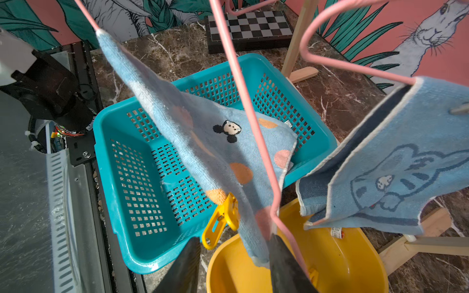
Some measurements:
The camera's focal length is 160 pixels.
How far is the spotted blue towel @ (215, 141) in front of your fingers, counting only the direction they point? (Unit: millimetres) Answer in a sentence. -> In the pointing direction, the distance still to close between the jaws and the spotted blue towel @ (215, 141) is 185mm.
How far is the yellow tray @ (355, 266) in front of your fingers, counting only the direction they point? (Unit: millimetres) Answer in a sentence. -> In the pointing direction, the distance still to close between the jaws and the yellow tray @ (355, 266) is 102mm.
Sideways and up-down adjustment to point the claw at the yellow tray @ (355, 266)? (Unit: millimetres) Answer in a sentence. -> Aiming the tool tip at the yellow tray @ (355, 266) without moving forward requires 204mm right and 194mm down.
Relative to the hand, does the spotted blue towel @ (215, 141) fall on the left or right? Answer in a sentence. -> Aligning the TCP with the spotted blue towel @ (215, 141) requires a shift to the left.
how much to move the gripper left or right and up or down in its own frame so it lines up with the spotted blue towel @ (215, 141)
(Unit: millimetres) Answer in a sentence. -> The in-plane displacement from the gripper axis to the spotted blue towel @ (215, 141) amounts to 29mm left and 21mm down.
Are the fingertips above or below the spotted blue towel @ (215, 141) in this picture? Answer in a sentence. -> The fingertips appear below the spotted blue towel @ (215, 141) in the picture.
